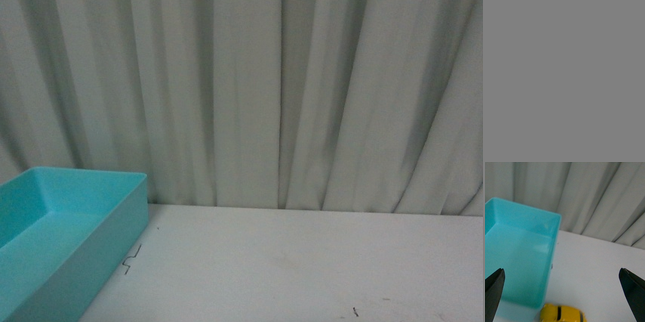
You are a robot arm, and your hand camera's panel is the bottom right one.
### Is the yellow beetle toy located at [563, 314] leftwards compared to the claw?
Nope.

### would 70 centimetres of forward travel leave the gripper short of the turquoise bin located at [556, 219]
Nope.

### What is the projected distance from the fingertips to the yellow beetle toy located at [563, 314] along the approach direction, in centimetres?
Around 10.0 centimetres to go.

